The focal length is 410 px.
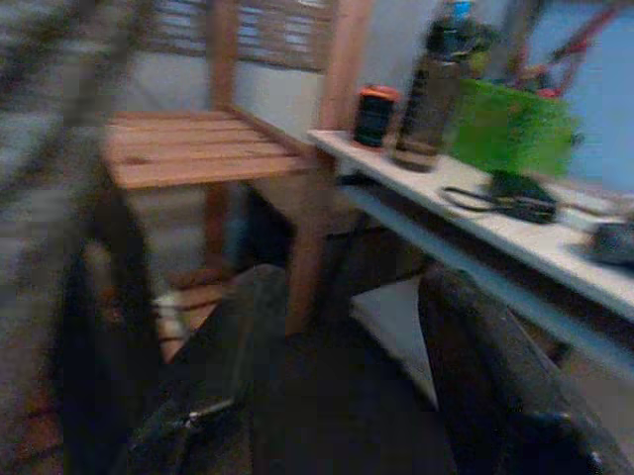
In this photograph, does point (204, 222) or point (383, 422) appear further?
point (204, 222)

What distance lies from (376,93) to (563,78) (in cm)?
26.5

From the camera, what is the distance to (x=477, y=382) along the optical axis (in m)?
0.067

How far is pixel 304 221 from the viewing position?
28.19 inches

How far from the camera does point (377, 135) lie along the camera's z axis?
585mm

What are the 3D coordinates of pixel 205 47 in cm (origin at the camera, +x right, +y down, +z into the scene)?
(-25.3, -43.3, 89.9)

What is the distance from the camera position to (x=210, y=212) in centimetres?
104.7

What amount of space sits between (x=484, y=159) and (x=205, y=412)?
62.7 cm

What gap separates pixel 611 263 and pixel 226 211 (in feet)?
2.870

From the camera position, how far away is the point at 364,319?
31.41 inches

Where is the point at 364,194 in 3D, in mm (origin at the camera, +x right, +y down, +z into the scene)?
(71, -67, 615)

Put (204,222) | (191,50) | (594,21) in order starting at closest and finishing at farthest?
(594,21)
(191,50)
(204,222)

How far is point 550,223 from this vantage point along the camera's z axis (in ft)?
1.485

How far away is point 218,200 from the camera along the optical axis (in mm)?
1041

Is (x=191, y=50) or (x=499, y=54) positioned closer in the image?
(x=499, y=54)

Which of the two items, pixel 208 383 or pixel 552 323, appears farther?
pixel 552 323

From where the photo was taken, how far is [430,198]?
0.467m

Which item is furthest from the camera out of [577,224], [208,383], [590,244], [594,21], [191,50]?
[191,50]

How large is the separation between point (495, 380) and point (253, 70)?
1.030m

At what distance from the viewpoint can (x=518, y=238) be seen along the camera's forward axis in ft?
1.333

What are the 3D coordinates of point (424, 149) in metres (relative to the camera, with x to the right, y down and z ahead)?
(0.143, -0.119, 0.538)

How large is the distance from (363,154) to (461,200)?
16.4cm

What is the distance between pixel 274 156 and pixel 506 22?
412mm
